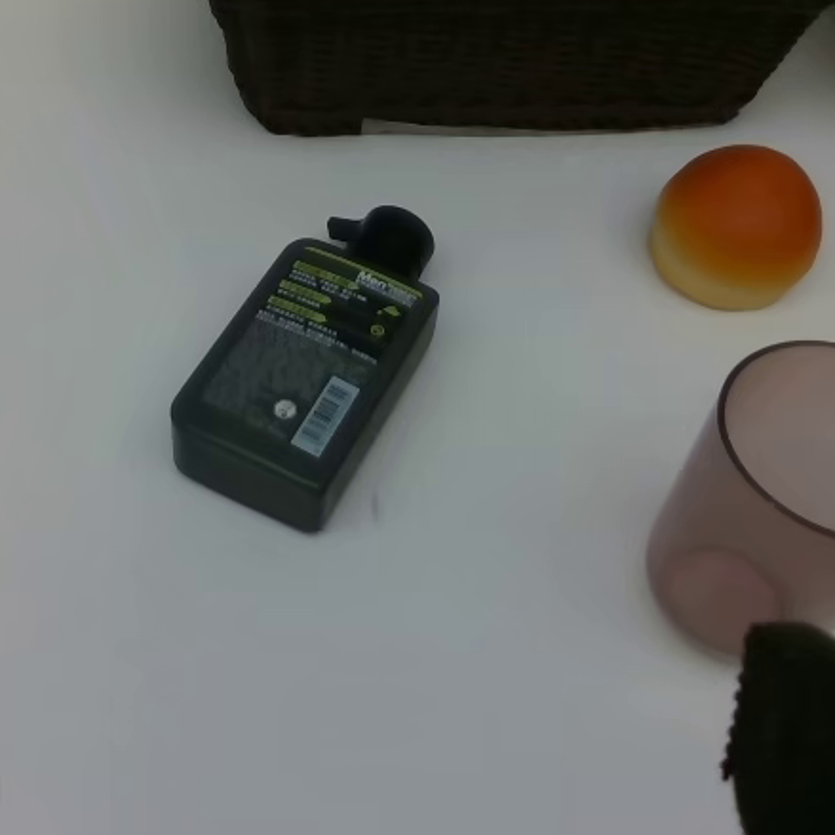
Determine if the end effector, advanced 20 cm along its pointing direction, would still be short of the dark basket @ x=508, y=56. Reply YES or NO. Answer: YES
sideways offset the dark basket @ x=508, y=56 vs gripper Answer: right: 8 cm
